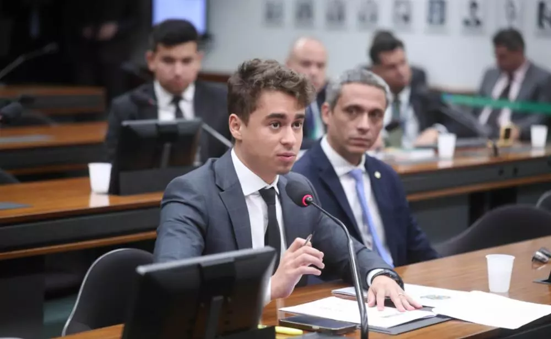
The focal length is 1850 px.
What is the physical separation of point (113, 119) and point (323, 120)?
98.5 inches

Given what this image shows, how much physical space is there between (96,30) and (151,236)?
1317 cm

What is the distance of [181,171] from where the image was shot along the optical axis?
780 cm

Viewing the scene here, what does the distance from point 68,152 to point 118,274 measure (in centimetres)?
510

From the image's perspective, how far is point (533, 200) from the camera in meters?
10.5

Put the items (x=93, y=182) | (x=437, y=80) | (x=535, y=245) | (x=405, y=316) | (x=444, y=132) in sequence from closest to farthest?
(x=405, y=316) < (x=535, y=245) < (x=93, y=182) < (x=444, y=132) < (x=437, y=80)

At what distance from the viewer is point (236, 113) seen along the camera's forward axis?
16.1ft

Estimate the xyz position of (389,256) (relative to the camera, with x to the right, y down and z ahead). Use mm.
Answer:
(397, 302, 6434)

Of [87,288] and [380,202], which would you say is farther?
[380,202]

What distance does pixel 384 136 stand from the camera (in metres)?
10.4

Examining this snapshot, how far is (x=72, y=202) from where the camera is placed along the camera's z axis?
688 cm

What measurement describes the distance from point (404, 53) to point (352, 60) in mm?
5094

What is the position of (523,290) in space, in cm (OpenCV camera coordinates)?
(67, 33, 502)

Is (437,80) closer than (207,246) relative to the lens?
No

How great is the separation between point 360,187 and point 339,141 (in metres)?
0.21

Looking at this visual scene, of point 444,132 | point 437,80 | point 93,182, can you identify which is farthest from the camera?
point 437,80

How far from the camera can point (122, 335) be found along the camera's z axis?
10.9 feet

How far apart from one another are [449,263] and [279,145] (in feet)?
3.67

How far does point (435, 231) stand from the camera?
30.2 ft

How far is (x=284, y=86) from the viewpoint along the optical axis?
4.76 meters

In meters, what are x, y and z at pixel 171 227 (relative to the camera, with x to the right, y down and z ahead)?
(-0.25, 0.14, 4.47)

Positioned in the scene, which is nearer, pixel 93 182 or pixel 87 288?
pixel 87 288

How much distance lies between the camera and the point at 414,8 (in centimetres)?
1576
